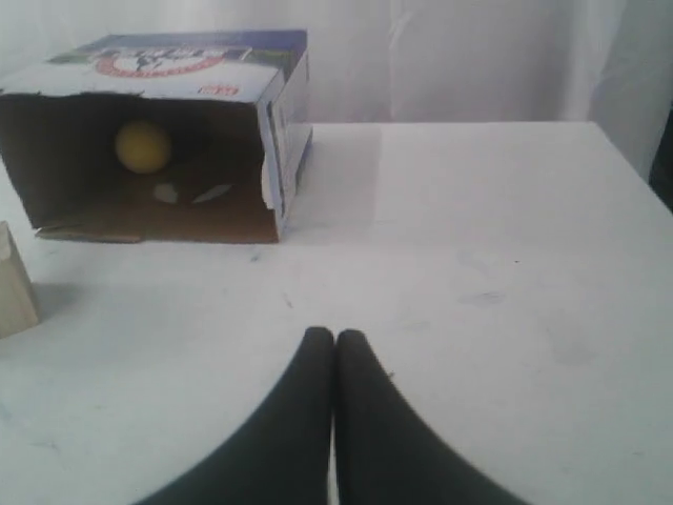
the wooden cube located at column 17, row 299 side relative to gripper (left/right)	left
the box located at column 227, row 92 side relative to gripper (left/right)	left
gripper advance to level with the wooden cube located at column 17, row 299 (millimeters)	233
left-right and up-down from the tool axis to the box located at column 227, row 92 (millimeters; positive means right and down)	[-80, -31]
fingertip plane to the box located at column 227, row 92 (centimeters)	32.0
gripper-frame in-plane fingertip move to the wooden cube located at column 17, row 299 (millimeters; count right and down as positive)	[-223, 104]
